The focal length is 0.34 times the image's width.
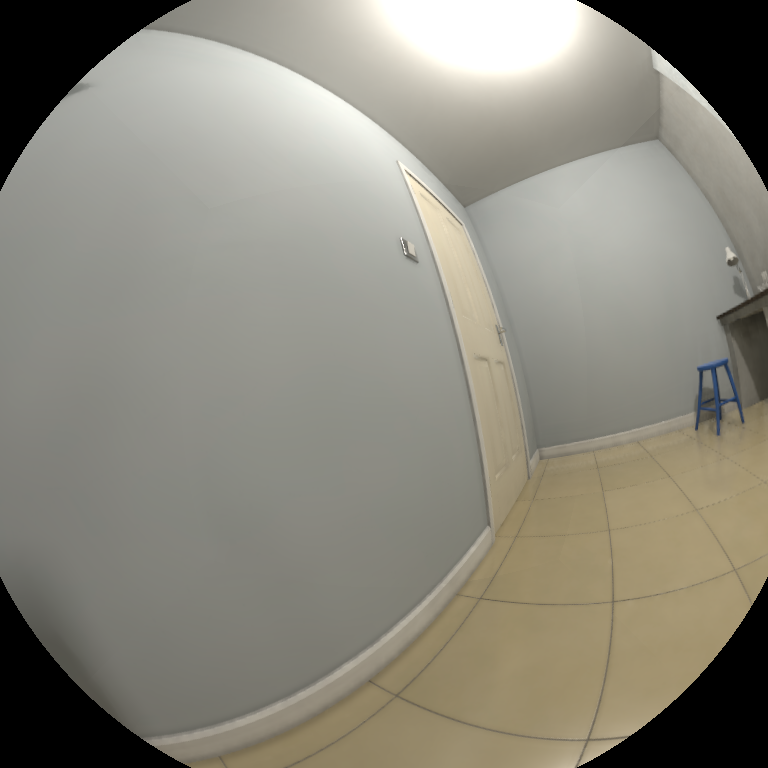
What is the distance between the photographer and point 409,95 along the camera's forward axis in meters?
0.949

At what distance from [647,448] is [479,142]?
104.89 inches

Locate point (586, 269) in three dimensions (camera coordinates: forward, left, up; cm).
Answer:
(153.9, -168.1, 95.1)

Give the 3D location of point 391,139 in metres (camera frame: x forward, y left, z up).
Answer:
(1.274, -0.054, 1.760)

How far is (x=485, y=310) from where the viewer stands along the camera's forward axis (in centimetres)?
149.6

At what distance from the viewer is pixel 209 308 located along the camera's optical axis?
12.94 inches

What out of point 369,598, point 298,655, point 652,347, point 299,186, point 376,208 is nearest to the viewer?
point 298,655

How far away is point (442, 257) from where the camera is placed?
114.6cm

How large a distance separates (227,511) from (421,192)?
173.1 centimetres

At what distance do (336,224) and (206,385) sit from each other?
21.19 inches

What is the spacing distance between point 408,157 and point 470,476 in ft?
6.775

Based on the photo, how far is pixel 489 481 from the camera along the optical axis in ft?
3.041

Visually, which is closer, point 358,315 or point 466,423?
point 358,315

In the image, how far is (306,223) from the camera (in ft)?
1.707

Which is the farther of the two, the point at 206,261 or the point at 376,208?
the point at 376,208

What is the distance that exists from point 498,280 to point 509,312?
327mm

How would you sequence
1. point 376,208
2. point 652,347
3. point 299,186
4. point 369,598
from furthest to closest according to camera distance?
point 652,347 > point 376,208 > point 299,186 > point 369,598

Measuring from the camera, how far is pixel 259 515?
1.048 ft

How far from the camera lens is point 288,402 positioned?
40.7 centimetres

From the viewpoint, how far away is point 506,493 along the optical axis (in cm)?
110.5

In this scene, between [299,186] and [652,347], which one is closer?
[299,186]

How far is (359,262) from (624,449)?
2103mm

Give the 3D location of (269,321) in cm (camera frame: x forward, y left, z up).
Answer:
(41.0, 19.8, 10.8)
